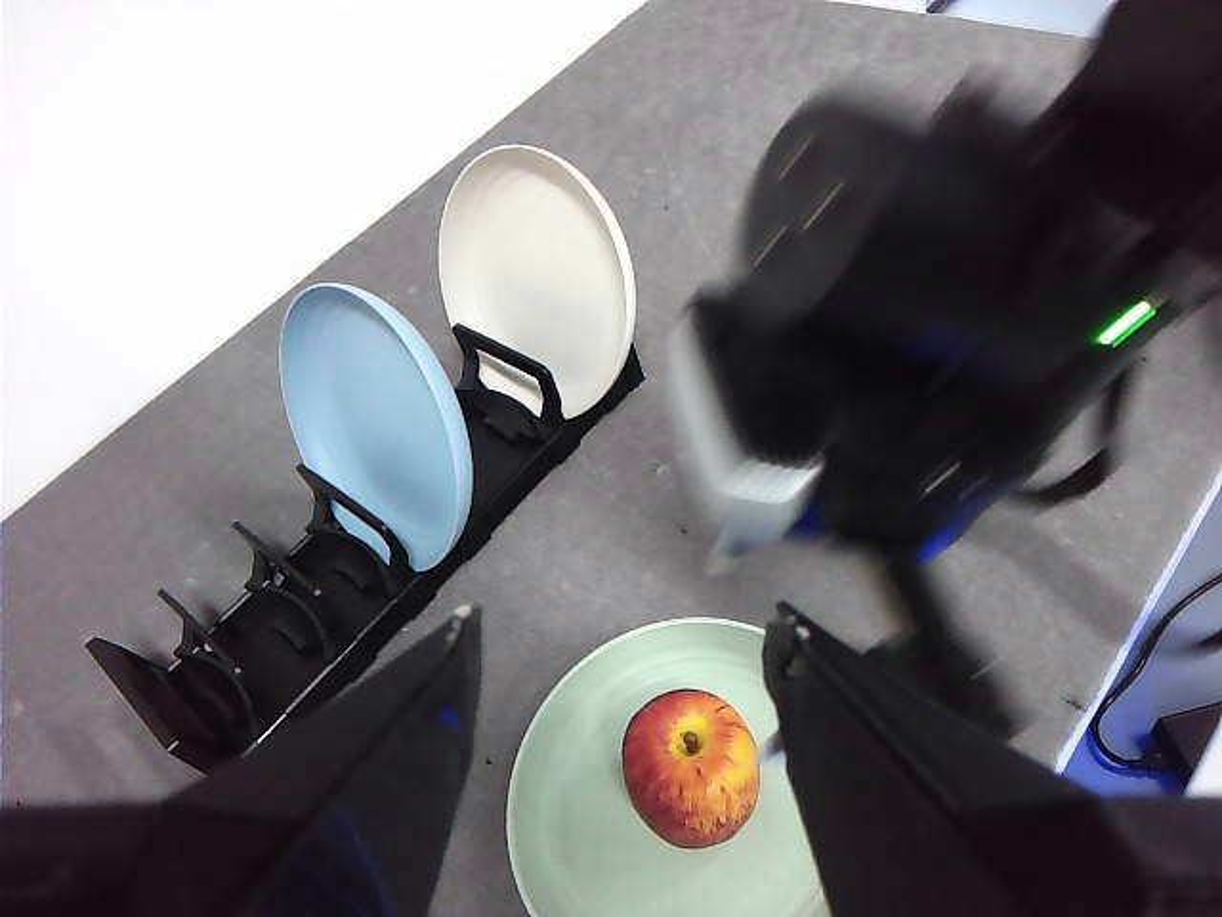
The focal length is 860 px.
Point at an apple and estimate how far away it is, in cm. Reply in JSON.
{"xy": [690, 746], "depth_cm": 42.8}
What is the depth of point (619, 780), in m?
0.497
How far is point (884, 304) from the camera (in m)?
0.193
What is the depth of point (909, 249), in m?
0.185
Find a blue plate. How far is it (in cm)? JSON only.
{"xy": [375, 415], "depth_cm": 61.2}
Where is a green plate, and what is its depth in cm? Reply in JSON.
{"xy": [587, 858], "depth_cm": 47.3}
